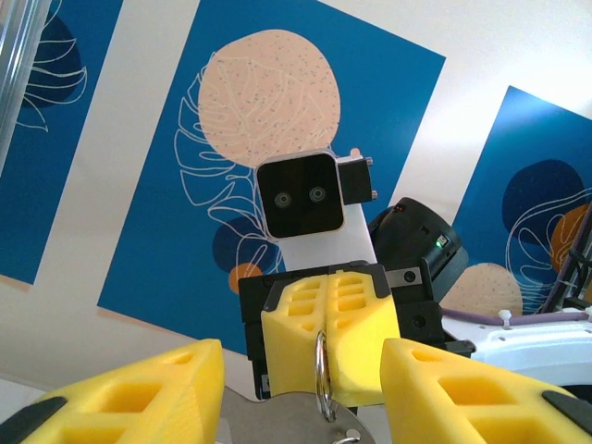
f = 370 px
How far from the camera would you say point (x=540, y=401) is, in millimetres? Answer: That's 61 millimetres.
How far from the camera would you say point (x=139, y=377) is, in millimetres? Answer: That's 72 millimetres.
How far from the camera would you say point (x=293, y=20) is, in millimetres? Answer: That's 596 millimetres.
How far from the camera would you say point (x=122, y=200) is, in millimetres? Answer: That's 611 millimetres.
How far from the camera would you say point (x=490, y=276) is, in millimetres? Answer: That's 668 millimetres.
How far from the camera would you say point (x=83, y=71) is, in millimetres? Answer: That's 583 millimetres.
